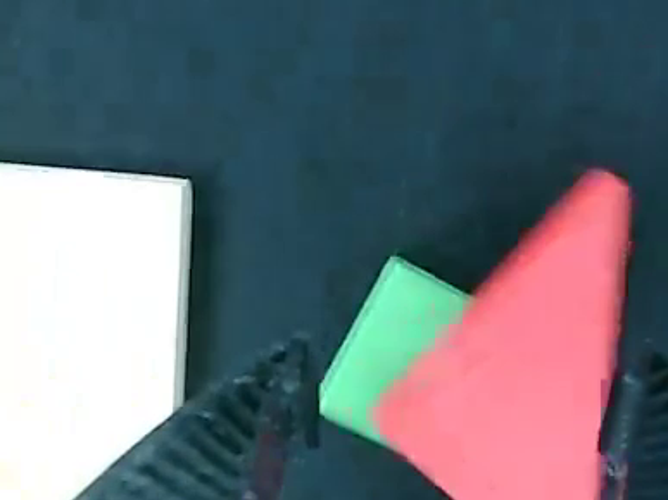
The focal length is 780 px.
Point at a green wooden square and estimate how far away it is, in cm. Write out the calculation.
Location: (408, 311)
Opposite edges: (348, 428), (430, 275)
Span in pixels = sqrt((430 - 348)^2 + (428 - 275)^2) = 174 px
Physical span: about 3.7 cm
Distance = focal length * physical span / span in pixels = 780 * 3.7 / 174 = 16.6 cm
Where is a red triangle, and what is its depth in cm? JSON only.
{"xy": [492, 414], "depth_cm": 15.3}
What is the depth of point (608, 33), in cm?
16.4
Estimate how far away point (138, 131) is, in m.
0.164
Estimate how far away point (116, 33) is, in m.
0.161
